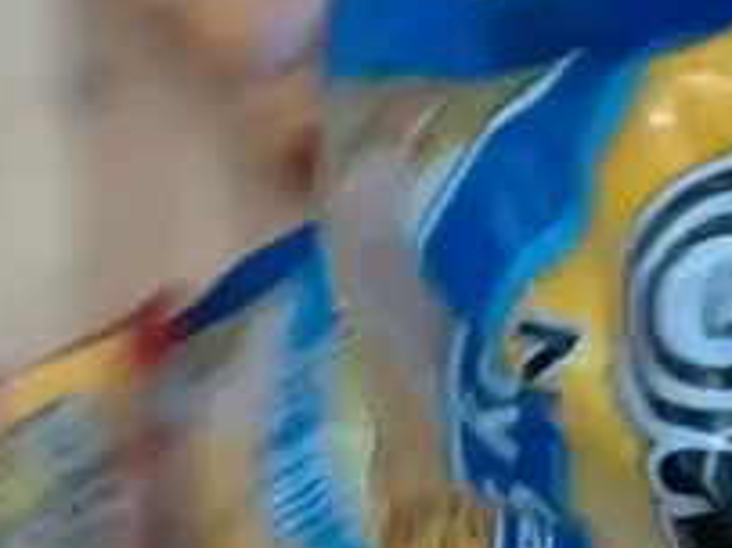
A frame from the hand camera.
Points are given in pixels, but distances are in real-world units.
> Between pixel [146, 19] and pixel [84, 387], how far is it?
0.128 meters
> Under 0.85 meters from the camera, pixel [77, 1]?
yes
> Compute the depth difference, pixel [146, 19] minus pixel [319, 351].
0.093 meters
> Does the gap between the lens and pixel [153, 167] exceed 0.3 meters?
yes
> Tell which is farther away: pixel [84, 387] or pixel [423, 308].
pixel [84, 387]
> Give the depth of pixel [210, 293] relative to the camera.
0.326 meters
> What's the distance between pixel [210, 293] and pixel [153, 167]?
0.070 meters
